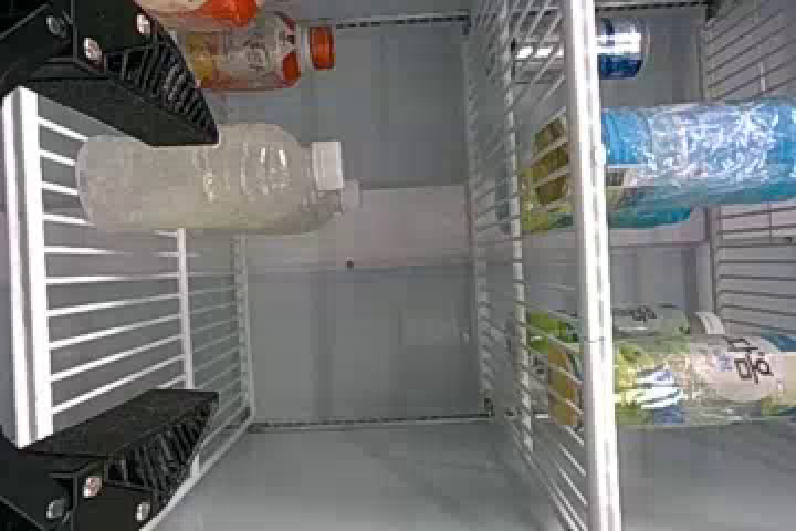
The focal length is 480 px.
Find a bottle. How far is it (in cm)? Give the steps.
Position in the image: (255, 184)
Opposite edges: (78, 179), (341, 179)
Size in the image = 341 − 78 = 263 px
Physical size ≈ 15.3 cm
Depth = focal length × physical size ÷ size in the image = 480 × 15.3 ÷ 263 = 27.9 cm
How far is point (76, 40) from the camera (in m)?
0.111
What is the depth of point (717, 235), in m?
0.557
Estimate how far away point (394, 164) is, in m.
0.584
